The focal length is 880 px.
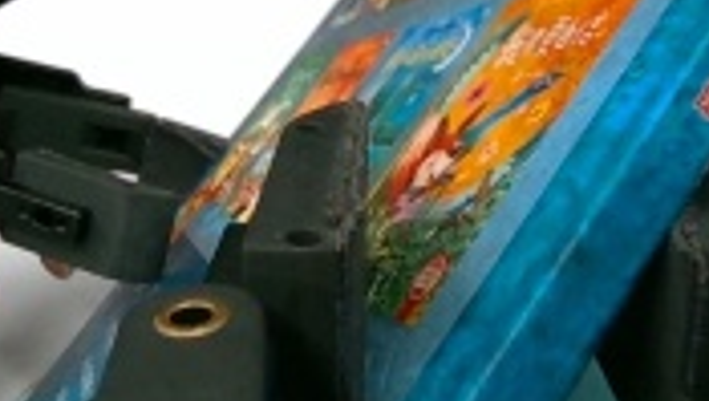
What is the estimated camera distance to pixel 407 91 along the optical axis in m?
0.171

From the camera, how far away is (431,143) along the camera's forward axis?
132 mm

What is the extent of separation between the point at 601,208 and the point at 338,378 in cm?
2.8

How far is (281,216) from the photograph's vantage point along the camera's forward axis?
82 millimetres

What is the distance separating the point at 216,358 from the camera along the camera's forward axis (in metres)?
0.068

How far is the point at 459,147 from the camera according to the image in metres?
0.115

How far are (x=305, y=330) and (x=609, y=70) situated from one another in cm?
4.1

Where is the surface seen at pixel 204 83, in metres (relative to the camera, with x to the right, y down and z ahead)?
(-0.074, -0.059, 0.444)

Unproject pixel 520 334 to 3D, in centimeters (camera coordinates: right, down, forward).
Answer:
(1.5, 1.2, 7.8)

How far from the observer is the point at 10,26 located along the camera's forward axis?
0.536m

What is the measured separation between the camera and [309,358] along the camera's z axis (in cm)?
7.7

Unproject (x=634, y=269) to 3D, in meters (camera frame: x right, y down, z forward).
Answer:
(0.026, 0.006, 0.080)

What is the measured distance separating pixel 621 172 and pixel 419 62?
0.332 ft

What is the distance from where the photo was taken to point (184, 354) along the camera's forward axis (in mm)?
69

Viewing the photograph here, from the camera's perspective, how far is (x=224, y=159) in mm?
266

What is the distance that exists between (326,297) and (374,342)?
0.019 metres

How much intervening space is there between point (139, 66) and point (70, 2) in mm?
105

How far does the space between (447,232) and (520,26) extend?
5.4 cm
